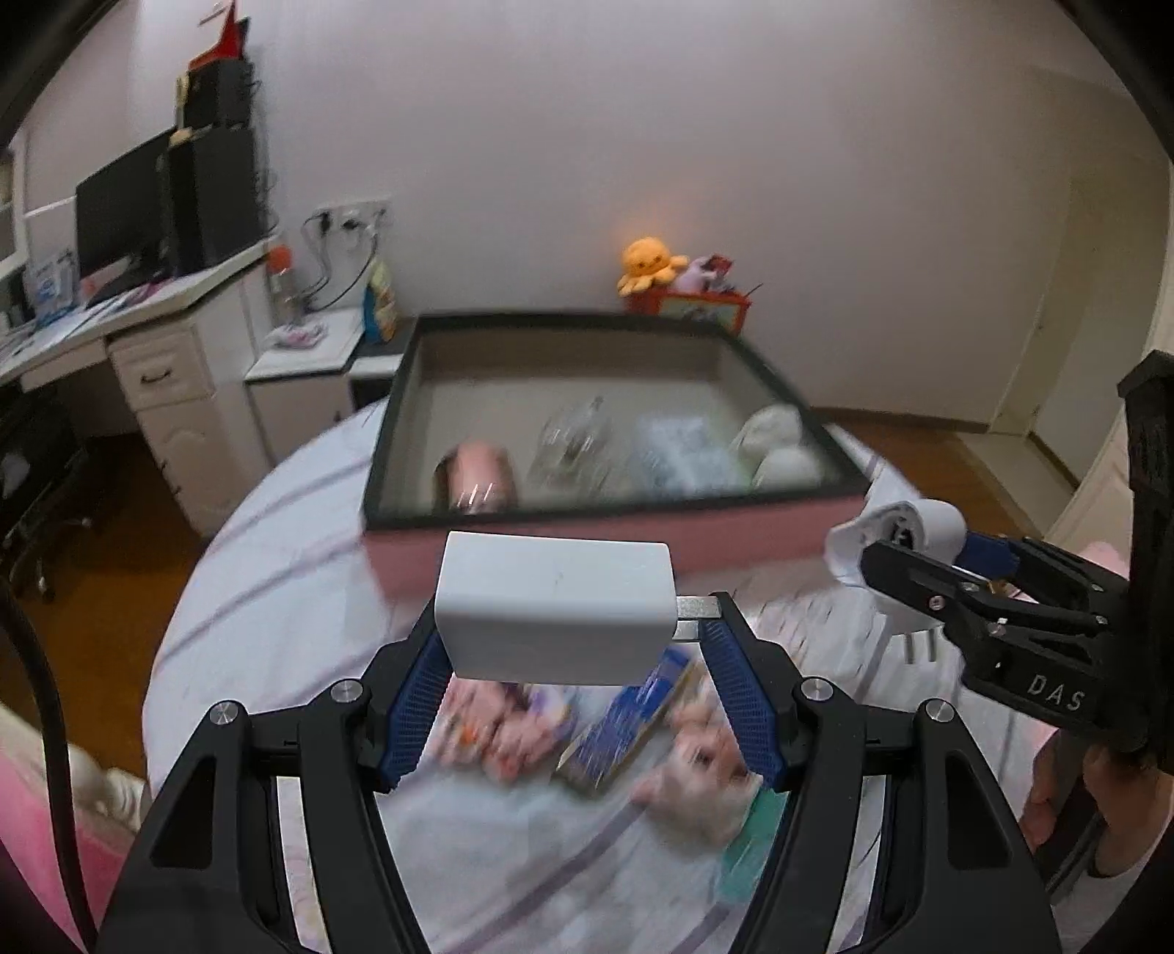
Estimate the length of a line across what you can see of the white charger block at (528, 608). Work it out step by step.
Physical size ≈ 4.9 cm
Endpoints: (434, 603), (676, 618)
Size in pixels = √((676 - 434)² + (618 - 603)²) = 242 px
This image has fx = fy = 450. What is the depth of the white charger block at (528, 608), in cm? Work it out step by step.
Depth = focal length · physical size / size in pixels = 450 · 4.9 / 242 = 9.1 cm
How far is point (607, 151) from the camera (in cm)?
100.4
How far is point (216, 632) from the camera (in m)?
0.17
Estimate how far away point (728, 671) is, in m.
0.09
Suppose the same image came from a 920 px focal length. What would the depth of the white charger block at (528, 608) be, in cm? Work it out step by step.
Depth = focal length · physical size / size in pixels = 920 · 4.9 / 242 = 18.6 cm
